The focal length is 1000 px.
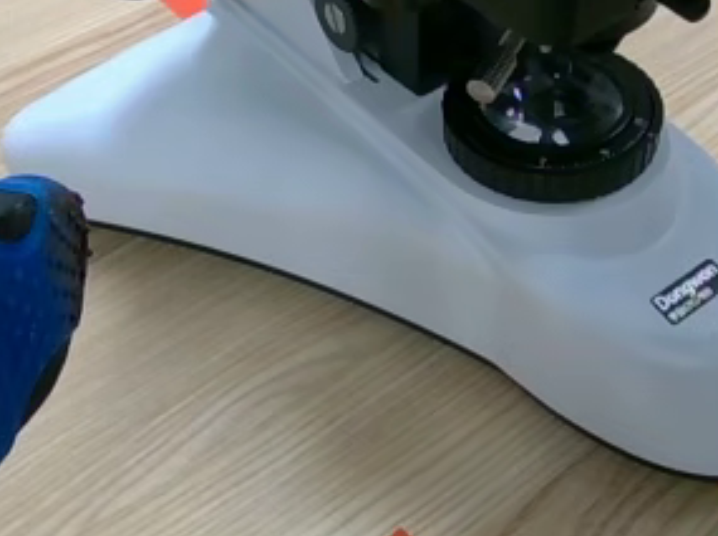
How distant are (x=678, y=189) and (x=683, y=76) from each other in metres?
0.157

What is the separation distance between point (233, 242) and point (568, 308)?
0.127 meters

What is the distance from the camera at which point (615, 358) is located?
0.889ft

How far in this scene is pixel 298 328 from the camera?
0.351 meters

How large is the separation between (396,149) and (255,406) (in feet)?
0.320

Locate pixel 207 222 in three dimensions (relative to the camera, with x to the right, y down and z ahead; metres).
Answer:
(-0.053, -0.016, 0.346)

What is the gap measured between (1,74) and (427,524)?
30.7 centimetres

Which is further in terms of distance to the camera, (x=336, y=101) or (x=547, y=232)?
(x=336, y=101)

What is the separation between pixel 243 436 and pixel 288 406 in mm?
18

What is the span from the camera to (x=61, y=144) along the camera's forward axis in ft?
1.172

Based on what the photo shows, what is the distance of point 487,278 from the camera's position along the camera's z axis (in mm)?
286

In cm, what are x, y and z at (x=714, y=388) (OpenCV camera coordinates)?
(9.7, 3.3, 27.1)

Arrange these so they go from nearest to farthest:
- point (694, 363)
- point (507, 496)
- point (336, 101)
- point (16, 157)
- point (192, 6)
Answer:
point (694, 363), point (507, 496), point (336, 101), point (16, 157), point (192, 6)

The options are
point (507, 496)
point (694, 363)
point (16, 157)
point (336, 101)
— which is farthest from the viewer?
point (16, 157)

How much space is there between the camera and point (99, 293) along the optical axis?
37.0cm

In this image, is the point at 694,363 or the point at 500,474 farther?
the point at 500,474

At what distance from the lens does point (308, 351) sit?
1.129 feet

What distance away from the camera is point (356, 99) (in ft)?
1.038

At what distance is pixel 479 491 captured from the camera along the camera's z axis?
0.994 feet

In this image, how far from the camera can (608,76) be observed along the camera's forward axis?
0.292 m

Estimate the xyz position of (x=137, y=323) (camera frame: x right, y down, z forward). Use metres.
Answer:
(-0.080, 0.020, 0.358)

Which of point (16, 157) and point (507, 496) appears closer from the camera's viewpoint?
point (507, 496)

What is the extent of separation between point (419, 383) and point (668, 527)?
3.52 inches
